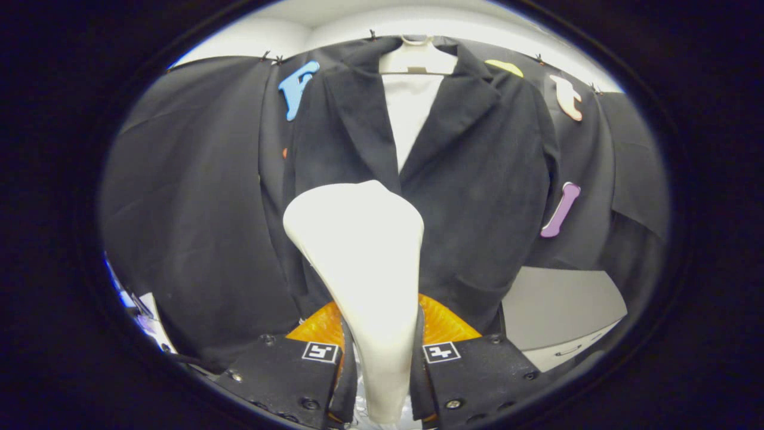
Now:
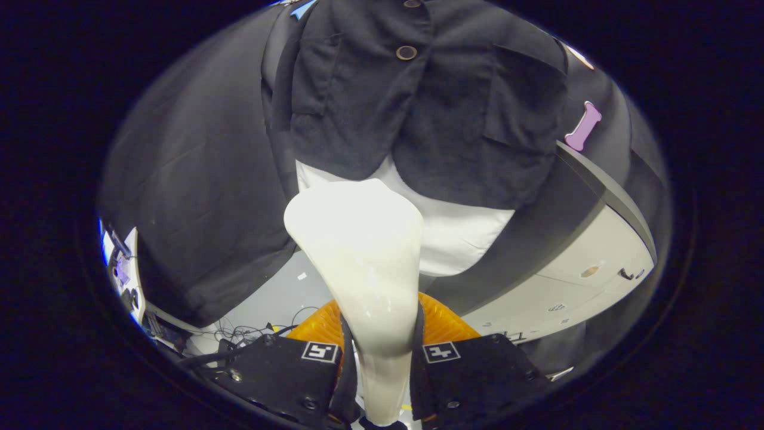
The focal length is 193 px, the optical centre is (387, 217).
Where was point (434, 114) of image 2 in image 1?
hidden
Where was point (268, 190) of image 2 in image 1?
[272, 288]
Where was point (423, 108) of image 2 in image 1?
hidden
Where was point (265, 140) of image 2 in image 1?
[267, 245]
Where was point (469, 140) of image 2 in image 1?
hidden
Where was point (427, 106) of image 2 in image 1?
hidden
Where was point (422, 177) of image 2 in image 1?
hidden
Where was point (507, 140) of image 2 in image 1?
hidden
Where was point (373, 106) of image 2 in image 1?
hidden
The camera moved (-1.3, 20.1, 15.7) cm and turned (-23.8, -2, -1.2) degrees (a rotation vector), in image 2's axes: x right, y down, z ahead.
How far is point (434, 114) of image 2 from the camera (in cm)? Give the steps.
Match in image 1: hidden, so can't triangulate
Depth ≈ 16.3 cm
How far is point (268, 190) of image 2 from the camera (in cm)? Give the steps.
Match in image 1: (272, 288)
Lens distortion: too large to triangulate
Depth ≈ 80.6 cm
